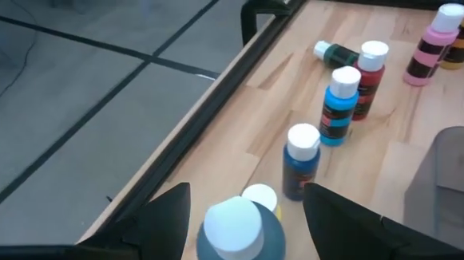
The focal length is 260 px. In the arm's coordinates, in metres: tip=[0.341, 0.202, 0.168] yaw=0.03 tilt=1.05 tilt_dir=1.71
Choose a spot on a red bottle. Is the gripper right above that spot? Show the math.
Red bottle: at (369, 70)
Where the gripper would land: (257, 209)
Offset right in the picture ≈ 0.129 m
Offset up in the picture ≈ 0.190 m
Picture right, in the arm's axes = (cos(yaw), sin(yaw)) = (cos(0.03), sin(0.03)) = (1.000, 0.030)
Picture up, in the arm's axes = (-sin(yaw), cos(yaw)) = (-0.030, 1.000)
Move = offset right * picture right + offset up * picture up = 0.129 * (1.000, 0.030) + 0.190 * (-0.030, 1.000) = (0.123, 0.194) m
New position = tip + move = (0.341, 0.202) + (0.123, 0.194) = (0.464, 0.396) m
Length of the move = sqrt(0.123^2 + 0.194^2) = 0.230 m
Lined up (within 0.02 m)? 0.230 >= 0.02, so no
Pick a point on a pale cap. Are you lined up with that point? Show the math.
Pale cap: at (239, 243)
Where the gripper would land: (257, 209)
Offset right in the picture ≈ -0.009 m
Offset up in the picture ≈ -0.015 m
Picture right, in the arm's axes = (cos(yaw), sin(yaw)) = (cos(0.03), sin(0.03)) = (1.000, 0.030)
Picture up, in the arm's axes = (-sin(yaw), cos(yaw)) = (-0.030, 1.000)
Move = offset right * picture right + offset up * picture up = -0.009 * (1.000, 0.030) + (-0.015) * (-0.030, 1.000) = (-0.009, -0.015) m
New position = tip + move = (0.341, 0.202) + (-0.009, -0.015) = (0.332, 0.187) m
Length of the move = sqrt((-0.009)^2 + (-0.015)^2) = 0.017 m
Lined up (within 0.02 m)? 0.017 < 0.02, so yes
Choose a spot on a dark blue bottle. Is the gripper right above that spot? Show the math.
Dark blue bottle: at (299, 162)
Where the gripper would land: (257, 209)
Offset right in the picture ≈ 0.034 m
Offset up in the picture ≈ 0.082 m
Picture right, in the arm's axes = (cos(yaw), sin(yaw)) = (cos(0.03), sin(0.03)) = (1.000, 0.030)
Picture up, in the arm's axes = (-sin(yaw), cos(yaw)) = (-0.030, 1.000)
Move = offset right * picture right + offset up * picture up = 0.034 * (1.000, 0.030) + 0.082 * (-0.030, 1.000) = (0.032, 0.083) m
New position = tip + move = (0.341, 0.202) + (0.032, 0.083) = (0.373, 0.285) m
Length of the move = sqrt(0.032^2 + 0.083^2) = 0.089 m
Lined up (within 0.02 m)? 0.089 >= 0.02, so no
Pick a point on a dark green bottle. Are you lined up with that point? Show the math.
Dark green bottle: at (336, 55)
Where the gripper would land: (257, 209)
Offset right in the picture ≈ 0.125 m
Offset up in the picture ≈ 0.293 m
Picture right, in the arm's axes = (cos(yaw), sin(yaw)) = (cos(0.03), sin(0.03)) = (1.000, 0.030)
Picture up, in the arm's axes = (-sin(yaw), cos(yaw)) = (-0.030, 1.000)
Move = offset right * picture right + offset up * picture up = 0.125 * (1.000, 0.030) + 0.293 * (-0.030, 1.000) = (0.116, 0.297) m
New position = tip + move = (0.341, 0.202) + (0.116, 0.297) = (0.457, 0.499) m
Length of the move = sqrt(0.116^2 + 0.297^2) = 0.319 m
Lined up (within 0.02 m)? 0.319 >= 0.02, so no
